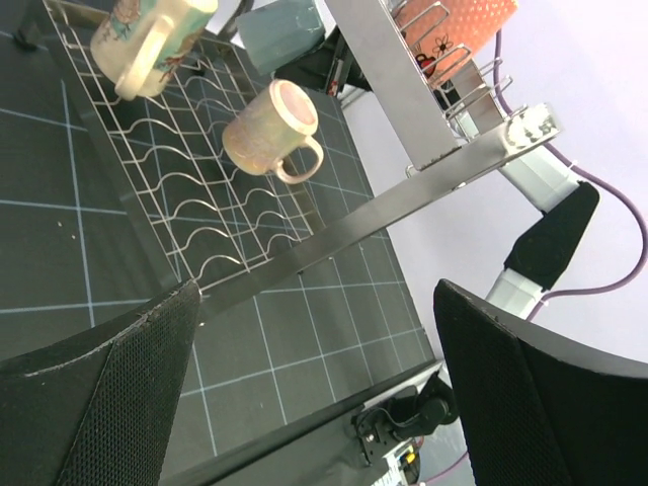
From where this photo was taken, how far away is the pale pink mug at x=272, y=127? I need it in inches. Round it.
Depth: 19 in.
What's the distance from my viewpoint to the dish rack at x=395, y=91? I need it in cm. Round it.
Roughly 24 cm.
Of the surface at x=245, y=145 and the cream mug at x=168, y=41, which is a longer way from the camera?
The farther one is the surface at x=245, y=145.
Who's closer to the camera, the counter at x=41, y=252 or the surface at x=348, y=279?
The closer one is the counter at x=41, y=252.
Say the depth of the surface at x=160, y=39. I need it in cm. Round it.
Depth: 42 cm.
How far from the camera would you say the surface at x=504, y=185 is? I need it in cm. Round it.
Somewhere near 85 cm.
